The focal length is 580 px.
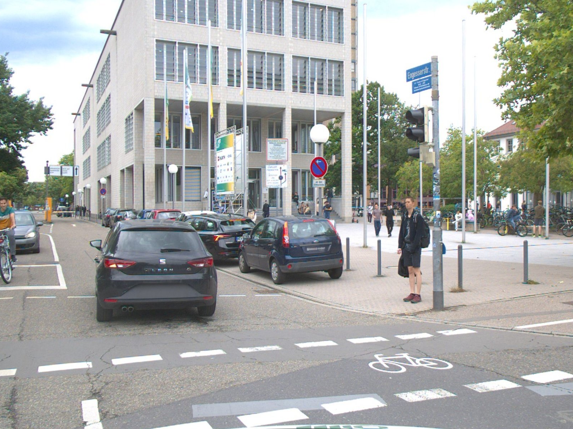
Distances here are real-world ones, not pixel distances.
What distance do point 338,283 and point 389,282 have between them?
1.16 metres

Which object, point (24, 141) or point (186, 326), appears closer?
point (186, 326)

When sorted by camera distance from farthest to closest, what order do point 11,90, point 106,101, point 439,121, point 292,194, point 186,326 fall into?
point 106,101 → point 11,90 → point 292,194 → point 439,121 → point 186,326

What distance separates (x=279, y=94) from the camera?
1819 inches

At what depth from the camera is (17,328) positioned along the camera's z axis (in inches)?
318

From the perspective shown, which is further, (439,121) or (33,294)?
(33,294)

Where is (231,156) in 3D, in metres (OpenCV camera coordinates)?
(-2.86, -2.87, 30.27)

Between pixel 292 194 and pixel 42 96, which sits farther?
pixel 42 96

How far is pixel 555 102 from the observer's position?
42.8 ft

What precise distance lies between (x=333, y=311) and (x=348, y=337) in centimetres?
220

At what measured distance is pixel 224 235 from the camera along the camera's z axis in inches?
658

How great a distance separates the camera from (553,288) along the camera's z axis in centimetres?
1068

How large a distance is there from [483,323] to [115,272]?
519 centimetres

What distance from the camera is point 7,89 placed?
6129 centimetres

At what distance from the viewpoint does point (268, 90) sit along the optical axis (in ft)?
156

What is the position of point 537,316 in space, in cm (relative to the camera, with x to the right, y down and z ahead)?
(375, 147, 852)

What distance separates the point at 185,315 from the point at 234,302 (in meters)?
1.67

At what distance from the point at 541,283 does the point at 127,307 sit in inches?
317

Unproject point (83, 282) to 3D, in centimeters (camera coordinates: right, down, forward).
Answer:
(-454, 145, 1320)

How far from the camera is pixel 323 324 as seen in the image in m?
8.39

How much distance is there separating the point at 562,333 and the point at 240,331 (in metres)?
4.31

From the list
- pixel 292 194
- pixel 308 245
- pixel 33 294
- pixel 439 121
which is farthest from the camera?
pixel 292 194

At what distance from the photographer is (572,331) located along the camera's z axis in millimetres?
7588
